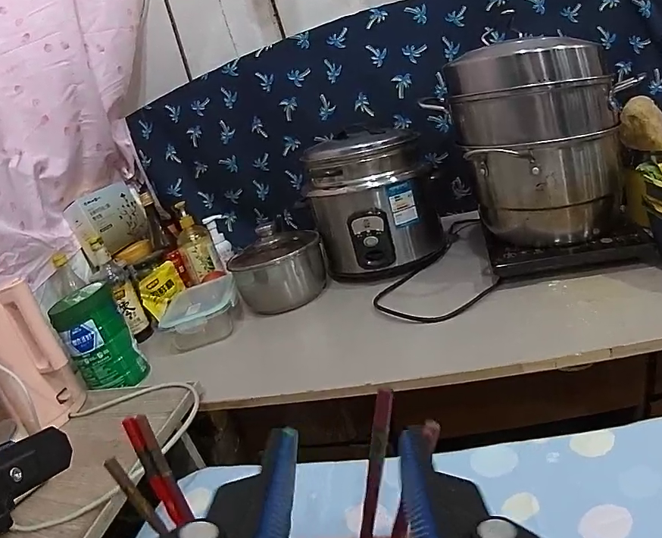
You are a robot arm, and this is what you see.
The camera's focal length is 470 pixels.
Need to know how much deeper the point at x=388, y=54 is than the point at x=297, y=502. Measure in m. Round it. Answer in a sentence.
The point at x=388, y=54 is farther by 0.50 m.
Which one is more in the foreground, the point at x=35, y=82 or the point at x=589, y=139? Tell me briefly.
Should be the point at x=589, y=139.
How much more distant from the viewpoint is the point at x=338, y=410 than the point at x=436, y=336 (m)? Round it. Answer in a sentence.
The point at x=338, y=410 sits 0.12 m further back.
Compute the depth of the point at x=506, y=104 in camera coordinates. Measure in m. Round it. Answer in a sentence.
The point at x=506, y=104 sits about 0.63 m away.
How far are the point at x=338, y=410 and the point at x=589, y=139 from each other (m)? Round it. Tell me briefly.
Estimated: 0.59 m.
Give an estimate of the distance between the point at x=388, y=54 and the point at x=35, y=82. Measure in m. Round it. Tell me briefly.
Estimated: 0.79 m.
